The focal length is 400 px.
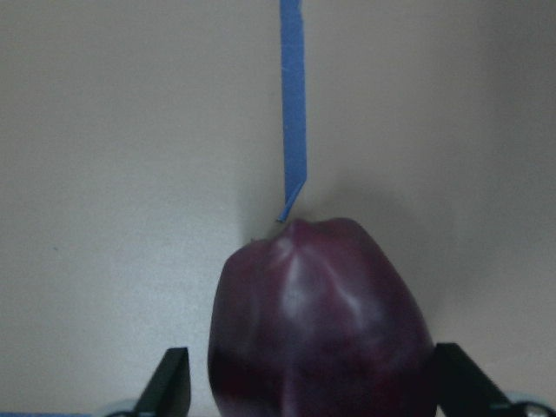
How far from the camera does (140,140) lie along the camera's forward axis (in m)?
0.182

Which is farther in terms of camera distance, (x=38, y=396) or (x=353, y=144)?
(x=38, y=396)

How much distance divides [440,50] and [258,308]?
0.127m

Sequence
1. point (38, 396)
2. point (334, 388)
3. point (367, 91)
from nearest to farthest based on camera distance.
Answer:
point (334, 388) → point (367, 91) → point (38, 396)

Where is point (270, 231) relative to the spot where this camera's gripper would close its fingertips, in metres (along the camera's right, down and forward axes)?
(-0.016, -0.047, 0.022)

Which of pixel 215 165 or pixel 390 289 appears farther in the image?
pixel 215 165

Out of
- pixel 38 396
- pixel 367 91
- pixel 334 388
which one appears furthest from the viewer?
pixel 38 396

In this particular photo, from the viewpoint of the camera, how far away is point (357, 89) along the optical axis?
17.1 cm

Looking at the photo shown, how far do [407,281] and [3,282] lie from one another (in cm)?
19.3

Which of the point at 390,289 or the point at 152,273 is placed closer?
the point at 390,289

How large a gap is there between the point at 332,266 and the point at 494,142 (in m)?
0.094

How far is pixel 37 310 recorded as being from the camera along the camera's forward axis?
0.645 feet

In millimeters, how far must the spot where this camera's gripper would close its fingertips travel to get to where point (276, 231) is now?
54

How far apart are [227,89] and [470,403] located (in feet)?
0.482

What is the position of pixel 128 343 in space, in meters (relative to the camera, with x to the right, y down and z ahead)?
(-0.073, 0.065, 0.194)

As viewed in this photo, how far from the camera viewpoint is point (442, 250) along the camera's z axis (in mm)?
175

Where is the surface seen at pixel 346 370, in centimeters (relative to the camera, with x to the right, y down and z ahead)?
(2.1, 5.0, 12.6)

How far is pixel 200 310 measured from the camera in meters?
0.189

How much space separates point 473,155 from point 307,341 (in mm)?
106

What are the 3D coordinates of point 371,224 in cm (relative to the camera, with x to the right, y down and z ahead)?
(4.0, 0.7, 17.7)

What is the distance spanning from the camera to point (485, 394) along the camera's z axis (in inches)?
4.34

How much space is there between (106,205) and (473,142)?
0.540ft

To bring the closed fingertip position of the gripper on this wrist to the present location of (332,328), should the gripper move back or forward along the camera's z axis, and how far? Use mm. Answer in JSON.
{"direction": "back", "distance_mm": 33}

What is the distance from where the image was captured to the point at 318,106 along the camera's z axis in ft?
0.570

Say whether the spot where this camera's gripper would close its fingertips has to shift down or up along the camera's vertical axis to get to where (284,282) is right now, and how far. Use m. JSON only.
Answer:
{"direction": "up", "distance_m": 0.034}

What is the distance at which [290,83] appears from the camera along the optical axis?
0.570 ft

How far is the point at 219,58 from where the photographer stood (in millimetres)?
175
